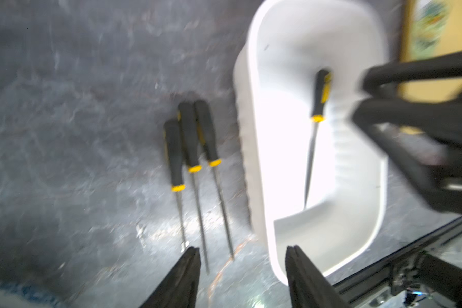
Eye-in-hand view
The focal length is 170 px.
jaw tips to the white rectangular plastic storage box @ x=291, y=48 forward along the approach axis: 17 centimeters
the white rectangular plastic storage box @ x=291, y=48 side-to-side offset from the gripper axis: 6 centimeters to the right
